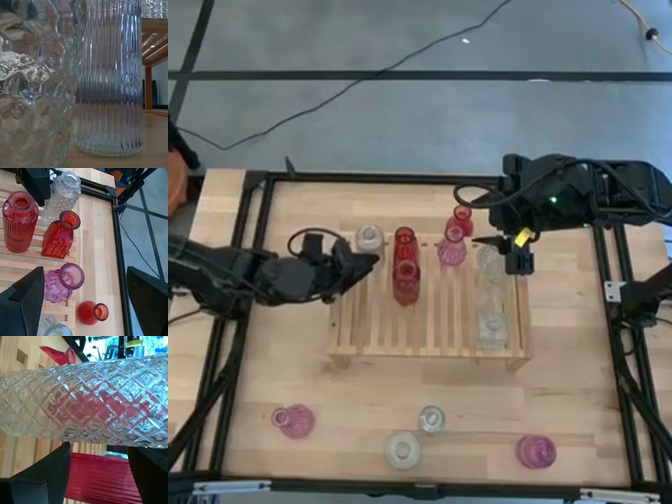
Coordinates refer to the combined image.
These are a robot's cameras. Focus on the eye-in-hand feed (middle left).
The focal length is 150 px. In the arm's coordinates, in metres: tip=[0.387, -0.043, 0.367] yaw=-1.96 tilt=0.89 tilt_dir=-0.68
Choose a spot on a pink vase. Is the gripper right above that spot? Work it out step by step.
Pink vase: pixel (63, 282)
Going straight down, the gripper lands at: (38, 310)
Error right in the picture ≈ 0.012 m
Error up in the picture ≈ 0.022 m
Picture right, in the arm's axes = (cos(yaw), sin(yaw)) = (cos(-1.96), sin(-1.96)) = (-0.379, -0.925)
Picture up, in the arm's axes = (-sin(yaw), cos(yaw)) = (0.925, -0.379)
Move = error right × picture right + error up × picture up = 0.012 × (-0.379, -0.925) + 0.022 × (0.925, -0.379) = (0.016, -0.019) m
Target = tip + move = (0.387, -0.043) + (0.016, -0.019) = (0.403, -0.062) m
Length of the move = √(0.016² + (-0.019)²) = 0.025 m
Lined up (within 0.02 m)? 0.025 ≥ 0.02, so no
